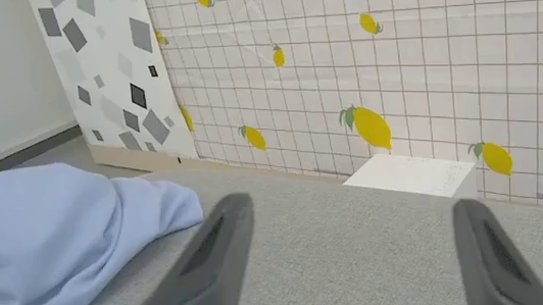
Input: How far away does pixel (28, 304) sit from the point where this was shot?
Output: 37.5 cm.
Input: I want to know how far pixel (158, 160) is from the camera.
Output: 159.1 cm.
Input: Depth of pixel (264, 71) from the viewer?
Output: 115.9 cm.
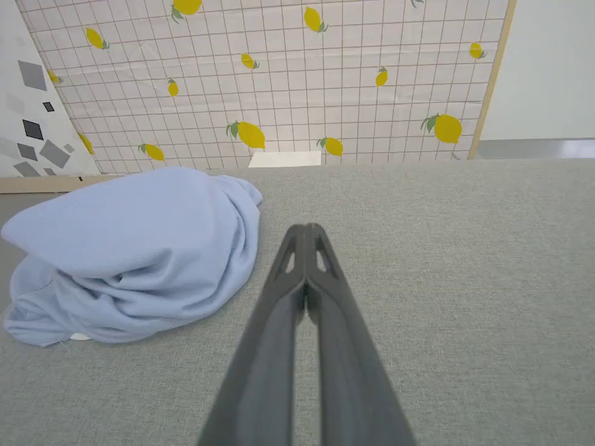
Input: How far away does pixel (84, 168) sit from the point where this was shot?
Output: 108.2 cm.
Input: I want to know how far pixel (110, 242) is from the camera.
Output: 22.5 cm.
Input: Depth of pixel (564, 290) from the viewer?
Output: 24.4 cm.
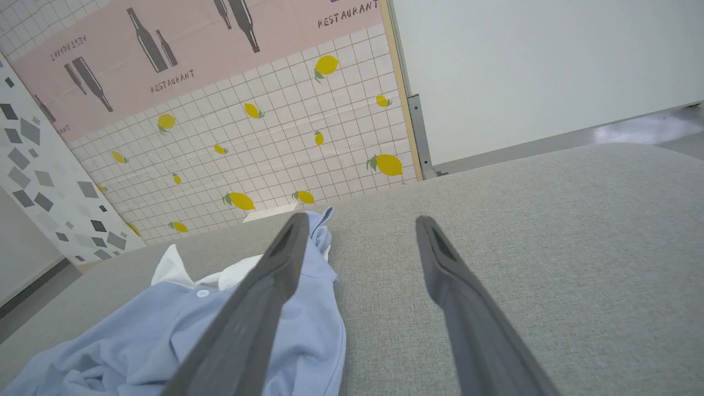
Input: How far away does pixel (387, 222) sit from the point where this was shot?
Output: 34.7 cm.
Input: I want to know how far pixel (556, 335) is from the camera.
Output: 17.3 cm.
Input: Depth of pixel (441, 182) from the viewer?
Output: 40.4 cm.
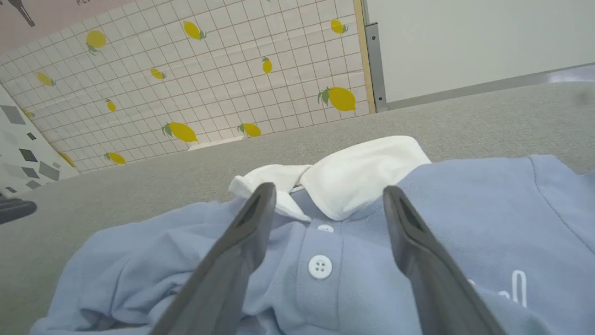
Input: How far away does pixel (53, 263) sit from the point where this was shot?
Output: 28.9 cm.
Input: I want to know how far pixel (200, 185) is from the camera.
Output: 33.4 cm.
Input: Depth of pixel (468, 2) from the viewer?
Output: 81.2 cm.
